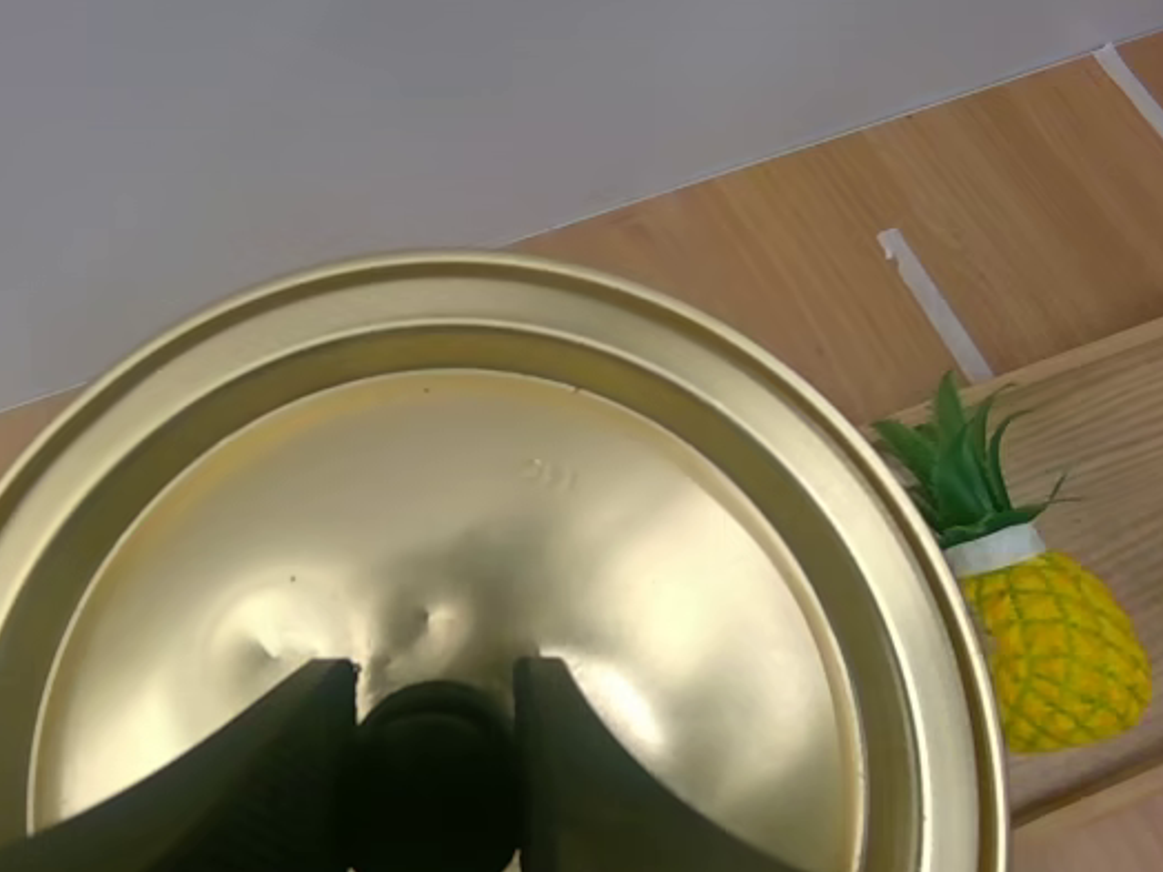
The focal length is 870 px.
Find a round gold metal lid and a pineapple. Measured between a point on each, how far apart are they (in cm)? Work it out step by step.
Round gold metal lid: at (420, 467), depth ≈ 15.4 cm
Pineapple: at (1068, 655), depth ≈ 27.1 cm
Gap across the image ≈ 19.9 cm
Depth gap = 27.1 - 15.4 = 11.7 cm
Distance = √(gap across the image² + depth gap²) = √(19.9² + 11.7²) = 23.1 cm
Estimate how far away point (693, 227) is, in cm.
40.8
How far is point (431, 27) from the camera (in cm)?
28.1
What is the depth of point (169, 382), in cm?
15.1
